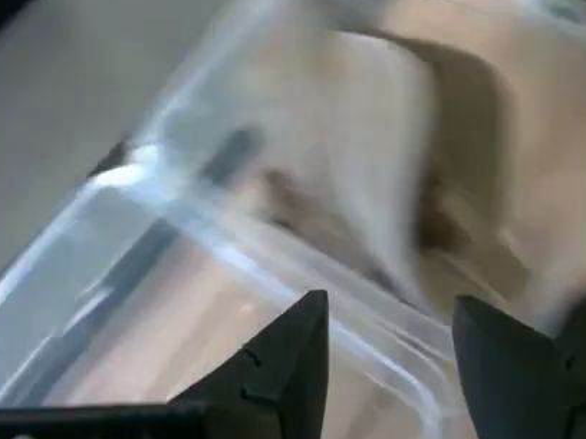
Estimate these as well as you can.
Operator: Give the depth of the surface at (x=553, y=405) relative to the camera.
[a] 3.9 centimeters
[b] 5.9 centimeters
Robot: b
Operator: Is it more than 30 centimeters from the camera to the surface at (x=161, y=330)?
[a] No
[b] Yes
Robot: b
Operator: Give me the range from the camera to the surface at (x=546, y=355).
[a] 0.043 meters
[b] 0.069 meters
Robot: b
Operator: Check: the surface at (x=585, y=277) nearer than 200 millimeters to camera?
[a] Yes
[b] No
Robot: b
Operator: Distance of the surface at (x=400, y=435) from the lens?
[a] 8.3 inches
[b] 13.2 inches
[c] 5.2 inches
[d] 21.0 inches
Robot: b
